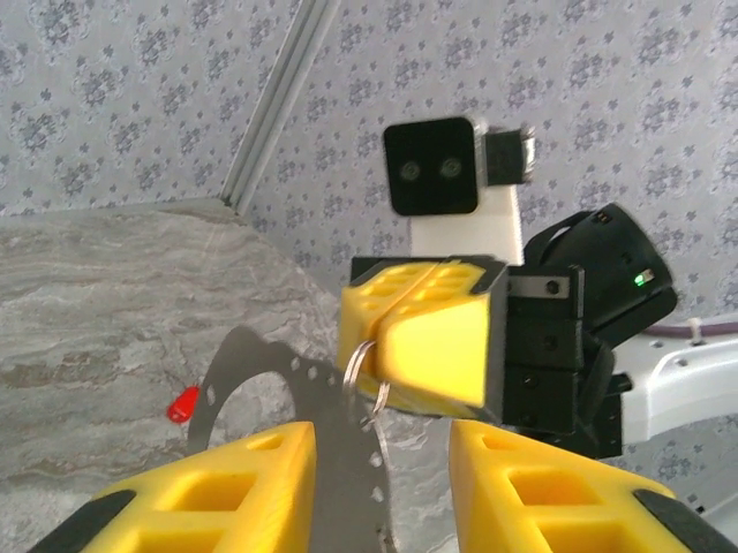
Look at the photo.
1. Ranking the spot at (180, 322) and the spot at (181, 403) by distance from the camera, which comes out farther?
spot at (180, 322)
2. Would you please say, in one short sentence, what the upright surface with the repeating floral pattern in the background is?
It is a wall with a floral covering.
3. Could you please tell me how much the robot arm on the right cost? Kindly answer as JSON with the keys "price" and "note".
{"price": null, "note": "The price of the robot arm can't be told from the photo."}
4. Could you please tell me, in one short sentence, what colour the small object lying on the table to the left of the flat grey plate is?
The small object is red.
